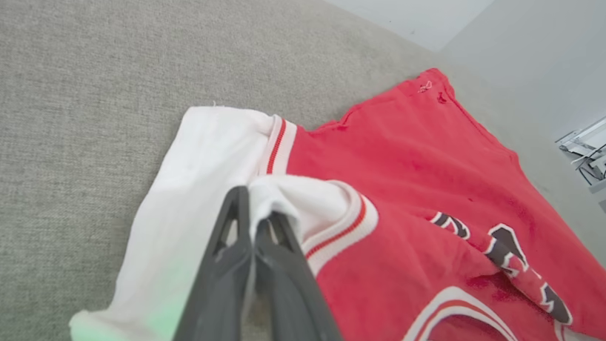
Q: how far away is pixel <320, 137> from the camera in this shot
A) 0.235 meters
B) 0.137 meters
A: A
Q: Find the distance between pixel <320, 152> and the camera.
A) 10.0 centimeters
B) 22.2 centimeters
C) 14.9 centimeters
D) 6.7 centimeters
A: B
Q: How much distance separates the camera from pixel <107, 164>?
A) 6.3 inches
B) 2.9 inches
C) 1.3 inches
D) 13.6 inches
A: A
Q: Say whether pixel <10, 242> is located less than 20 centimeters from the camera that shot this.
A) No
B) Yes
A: B
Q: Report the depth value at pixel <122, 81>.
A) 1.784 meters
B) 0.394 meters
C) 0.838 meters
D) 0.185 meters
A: D
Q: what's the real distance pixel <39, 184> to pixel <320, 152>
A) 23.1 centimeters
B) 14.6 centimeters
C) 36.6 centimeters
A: B
